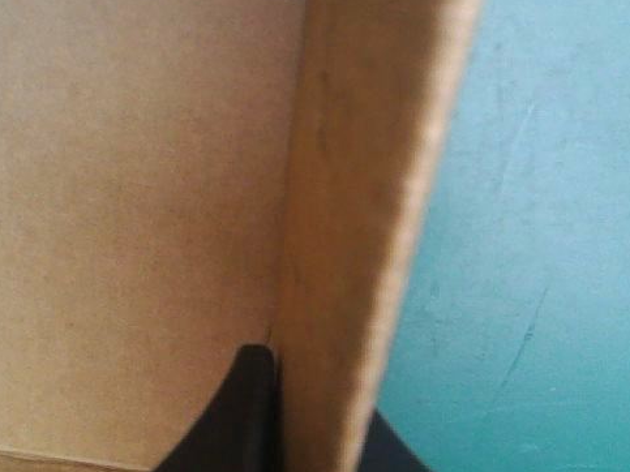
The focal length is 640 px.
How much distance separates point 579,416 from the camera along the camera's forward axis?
200 mm

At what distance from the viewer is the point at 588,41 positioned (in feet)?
0.581

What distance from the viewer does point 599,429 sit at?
20.1 centimetres

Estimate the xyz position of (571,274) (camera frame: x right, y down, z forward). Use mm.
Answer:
(73, 11, 190)

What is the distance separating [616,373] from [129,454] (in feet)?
0.486

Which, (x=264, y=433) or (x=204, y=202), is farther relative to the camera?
(x=204, y=202)

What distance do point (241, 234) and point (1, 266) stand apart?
71 mm

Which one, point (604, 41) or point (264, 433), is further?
point (604, 41)

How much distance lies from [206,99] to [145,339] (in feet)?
0.241

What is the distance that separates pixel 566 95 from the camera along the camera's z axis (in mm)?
180

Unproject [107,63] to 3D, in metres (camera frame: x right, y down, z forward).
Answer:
(-0.057, -0.048, 0.175)

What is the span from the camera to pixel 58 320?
18.9 centimetres

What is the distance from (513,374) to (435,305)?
0.032 meters

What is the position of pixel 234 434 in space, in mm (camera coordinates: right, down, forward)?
(-11, 27, 87)

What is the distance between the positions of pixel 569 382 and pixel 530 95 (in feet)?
0.280

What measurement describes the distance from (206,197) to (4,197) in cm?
5.8

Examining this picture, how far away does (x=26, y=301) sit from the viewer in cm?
18.8

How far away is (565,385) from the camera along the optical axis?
7.78 inches

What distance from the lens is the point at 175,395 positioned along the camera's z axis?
0.639 feet

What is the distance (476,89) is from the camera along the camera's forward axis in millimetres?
179
